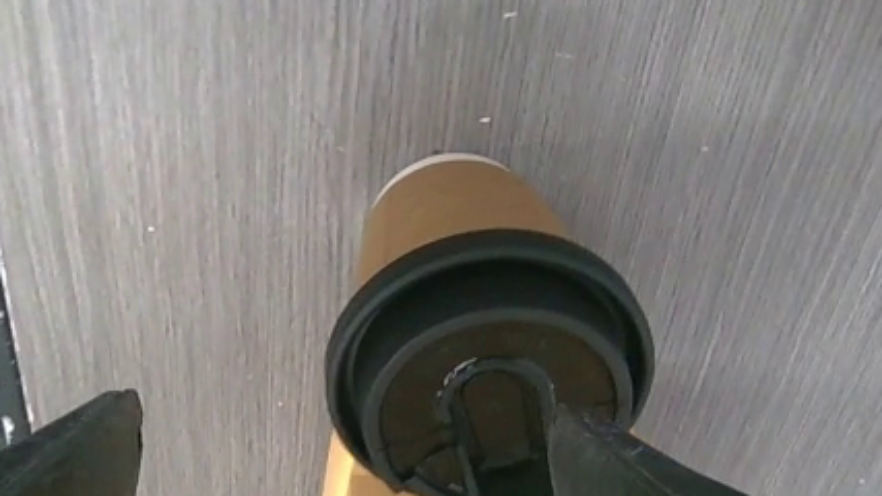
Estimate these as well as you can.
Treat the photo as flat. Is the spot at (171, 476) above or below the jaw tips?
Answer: below
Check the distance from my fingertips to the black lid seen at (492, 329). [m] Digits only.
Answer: 0.063
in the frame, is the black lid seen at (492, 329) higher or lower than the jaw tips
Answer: higher
